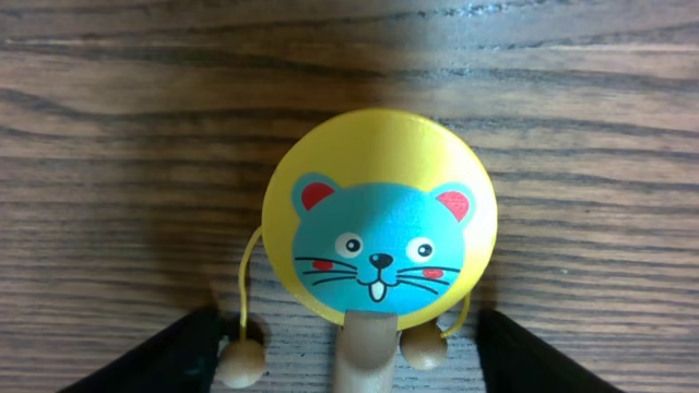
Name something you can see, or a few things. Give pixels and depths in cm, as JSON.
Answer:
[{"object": "yellow disc toy", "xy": [379, 234], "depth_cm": 7.4}]

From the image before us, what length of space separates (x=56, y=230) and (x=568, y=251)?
0.126m

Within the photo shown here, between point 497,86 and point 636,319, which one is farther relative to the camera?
point 636,319

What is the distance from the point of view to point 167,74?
2.87 inches

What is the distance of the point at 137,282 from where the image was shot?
9.1 cm

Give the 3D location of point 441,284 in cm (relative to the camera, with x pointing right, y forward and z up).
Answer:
(2.0, 7.7, -1.9)

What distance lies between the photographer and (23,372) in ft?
0.339

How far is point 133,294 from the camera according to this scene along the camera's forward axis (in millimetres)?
93

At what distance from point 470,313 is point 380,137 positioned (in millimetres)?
56

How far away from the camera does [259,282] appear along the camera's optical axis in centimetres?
9.1

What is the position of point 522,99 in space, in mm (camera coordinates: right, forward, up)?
(36, 74, 21)

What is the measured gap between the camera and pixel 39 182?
8.2cm

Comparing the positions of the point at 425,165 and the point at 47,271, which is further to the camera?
the point at 47,271

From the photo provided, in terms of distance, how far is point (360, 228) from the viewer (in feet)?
0.243

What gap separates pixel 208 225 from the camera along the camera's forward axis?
3.36 inches

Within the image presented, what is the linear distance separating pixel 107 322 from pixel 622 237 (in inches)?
5.32

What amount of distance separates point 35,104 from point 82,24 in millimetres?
21

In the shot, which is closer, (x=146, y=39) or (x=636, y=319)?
(x=146, y=39)
